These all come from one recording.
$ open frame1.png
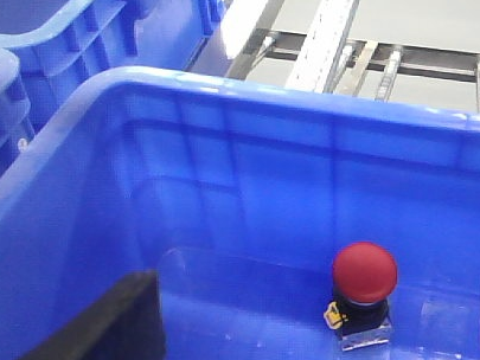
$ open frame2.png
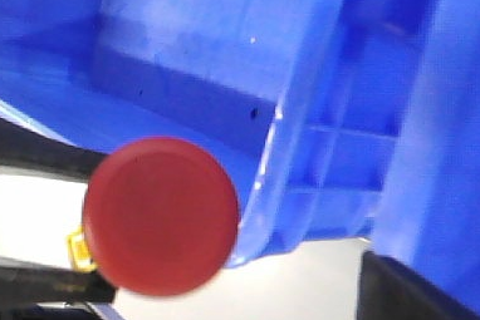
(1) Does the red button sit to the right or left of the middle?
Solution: left
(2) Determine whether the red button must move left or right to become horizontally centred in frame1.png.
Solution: left
